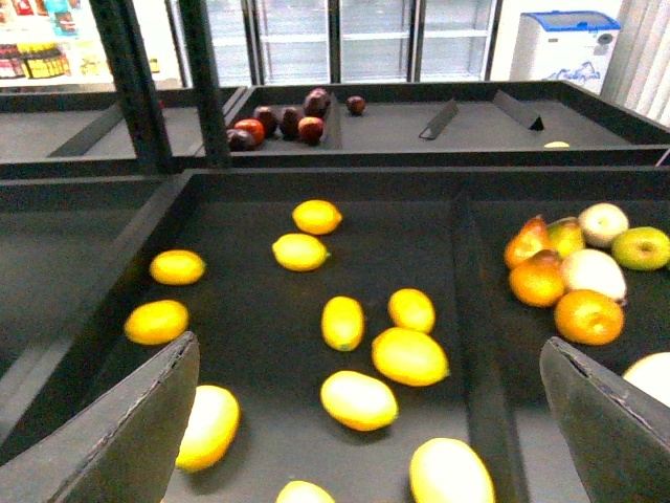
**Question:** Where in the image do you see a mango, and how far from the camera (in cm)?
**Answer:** [358, 398], 46.2 cm

